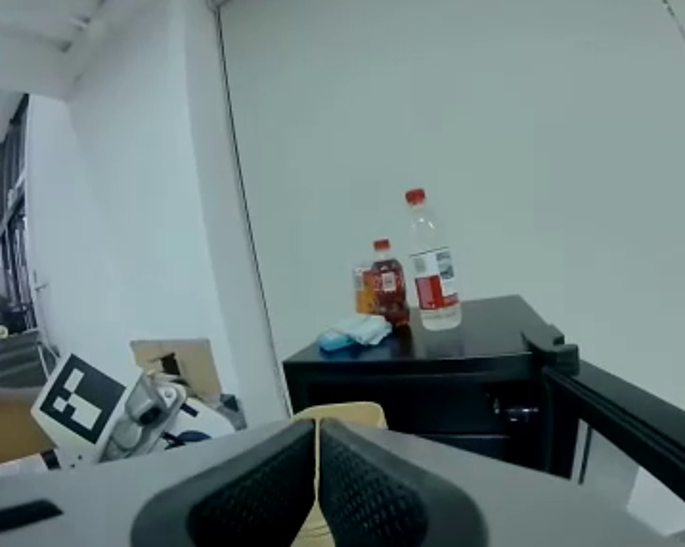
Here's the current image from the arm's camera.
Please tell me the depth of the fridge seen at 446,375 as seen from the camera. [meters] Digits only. 0.311
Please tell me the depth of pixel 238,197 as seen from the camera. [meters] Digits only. 1.031
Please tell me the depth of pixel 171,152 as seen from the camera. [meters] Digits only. 0.917
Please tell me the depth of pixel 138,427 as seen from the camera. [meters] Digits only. 0.179
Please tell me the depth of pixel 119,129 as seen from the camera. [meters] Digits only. 1.029
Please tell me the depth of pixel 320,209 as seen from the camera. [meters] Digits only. 0.944
